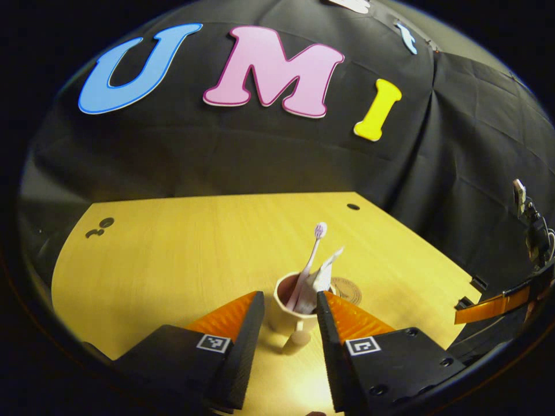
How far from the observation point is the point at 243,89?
36.2 cm

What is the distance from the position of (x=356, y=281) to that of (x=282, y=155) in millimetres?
438

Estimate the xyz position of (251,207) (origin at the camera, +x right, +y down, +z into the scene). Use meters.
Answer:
(-0.080, -0.001, 0.567)

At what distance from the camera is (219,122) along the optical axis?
409 mm

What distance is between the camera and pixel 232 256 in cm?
36.8

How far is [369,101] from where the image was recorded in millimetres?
480

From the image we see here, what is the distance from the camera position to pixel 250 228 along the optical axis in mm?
468

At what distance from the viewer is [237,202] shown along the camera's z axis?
582mm

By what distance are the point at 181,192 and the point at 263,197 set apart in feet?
0.913

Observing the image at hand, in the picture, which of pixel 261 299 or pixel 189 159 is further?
pixel 189 159

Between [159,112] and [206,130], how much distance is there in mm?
145

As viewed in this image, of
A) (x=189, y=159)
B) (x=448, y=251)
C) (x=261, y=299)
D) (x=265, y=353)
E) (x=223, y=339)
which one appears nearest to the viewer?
(x=223, y=339)

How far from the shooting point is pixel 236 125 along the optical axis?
430 millimetres

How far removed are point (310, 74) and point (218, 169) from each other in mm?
405

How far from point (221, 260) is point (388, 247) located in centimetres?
45.4

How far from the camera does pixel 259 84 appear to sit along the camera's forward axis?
36.4 cm

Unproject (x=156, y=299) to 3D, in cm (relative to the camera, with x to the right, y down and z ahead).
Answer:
(-21.4, 17.2, 23.0)

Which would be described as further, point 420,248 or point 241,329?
point 420,248

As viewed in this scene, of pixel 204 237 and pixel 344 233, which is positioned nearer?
pixel 204 237

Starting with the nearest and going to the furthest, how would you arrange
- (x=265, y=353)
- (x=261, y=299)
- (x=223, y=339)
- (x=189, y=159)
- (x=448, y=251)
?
(x=223, y=339), (x=261, y=299), (x=265, y=353), (x=189, y=159), (x=448, y=251)

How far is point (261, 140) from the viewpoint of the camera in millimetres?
484

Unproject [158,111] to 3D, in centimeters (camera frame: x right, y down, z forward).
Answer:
(-29.5, -26.4, 32.1)

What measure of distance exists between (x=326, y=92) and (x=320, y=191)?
42.7 centimetres
